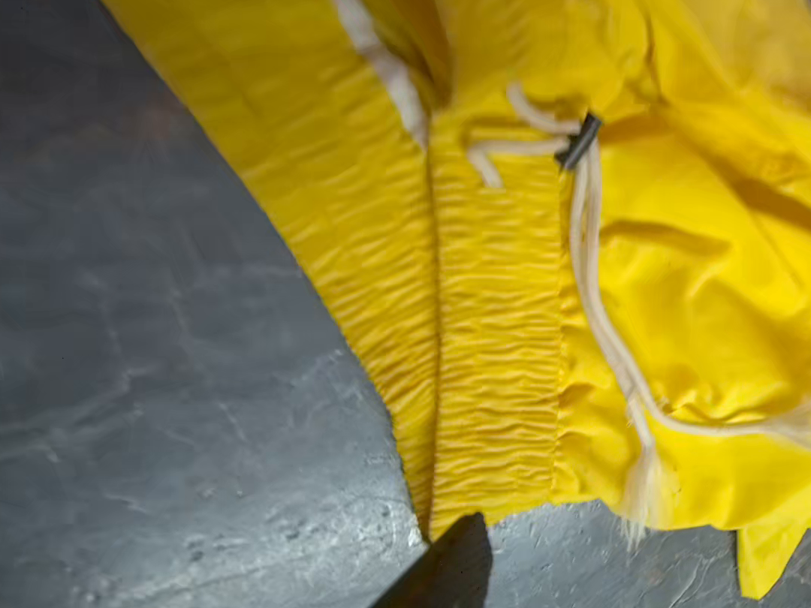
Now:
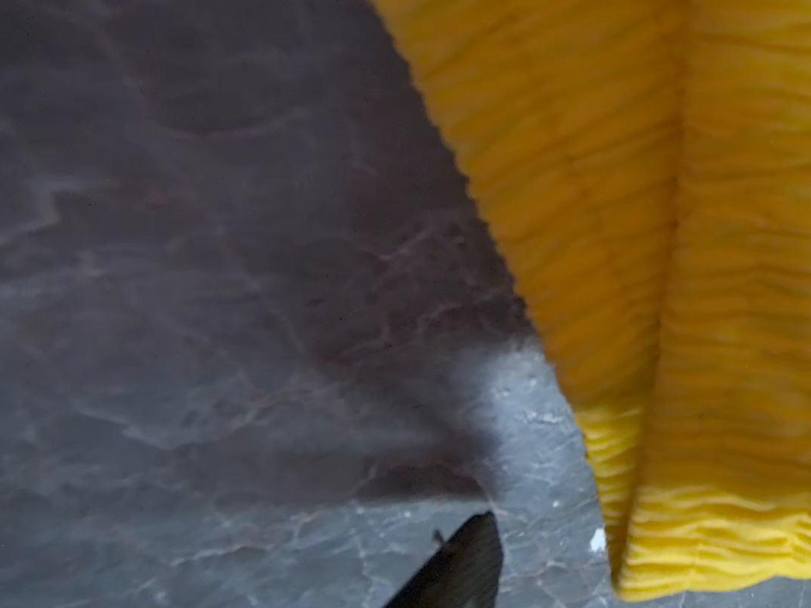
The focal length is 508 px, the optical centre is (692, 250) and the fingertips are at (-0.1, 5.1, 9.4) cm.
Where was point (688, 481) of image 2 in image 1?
[459, 456]
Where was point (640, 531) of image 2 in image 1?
[438, 491]
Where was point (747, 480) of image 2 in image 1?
[487, 452]
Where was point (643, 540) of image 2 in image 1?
[440, 496]
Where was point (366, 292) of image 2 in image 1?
[282, 402]
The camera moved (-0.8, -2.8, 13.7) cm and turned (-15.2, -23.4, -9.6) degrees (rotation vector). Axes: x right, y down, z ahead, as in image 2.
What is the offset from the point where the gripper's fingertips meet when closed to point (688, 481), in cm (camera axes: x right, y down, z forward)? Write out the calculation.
In image 1: (459, 456)
Lens distortion: small
Without the rotation = (459, 456) rotated by (15.2, 23.4, 9.6) degrees = (672, 280)
Disparity in y = 280 - 481 = -201 px
Pixels from centre = 280 - 250 = 30 px
Depth = (focal length * move down - pixels from centre * move ahead) / disparity = (508 * (-2.8) - 30 * 13.7) / (-201) = (-1422.4 - 411) / (-201) = -1833.4 / (-201) = 9.1 cm
Right of the camera ~ -0.1 cm
Down from the camera ~ 3.9 cm
From the fingertips = (right, down, depth) - fingertips = (-0.1, 3.9, 9.1) - (-0.1, 5.1, 9.4) = (0.0, -1.2, -0.3) cm
Between the fingers? maybe
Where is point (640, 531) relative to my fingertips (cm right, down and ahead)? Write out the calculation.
In image 1: (438, 491)
Lens distortion: small
Without the rotation = (438, 491) rotated by (15.2, 23.4, 9.6) degrees = (654, 303)
Disparity in y = 303 - 531 = -228 px
Pixels from centre = 303 - 250 = 53 px
Depth = (focal length * move down - pixels from centre * move ahead) / disparity = (508 * (-2.8) - 53 * 13.7) / (-228) = (-1422.4 - 726.1) / (-228) = -2148.5 / (-228) = 9.4 cm
Right of the camera ~ -1.0 cm
Down from the camera ~ 4.9 cm
From the fingertips = (right, down, depth) - fingertips = (-1.0, 4.9, 9.4) - (-0.1, 5.1, 9.4) = (-0.9, -0.2, 0.0) cm
Between the fingers? yes
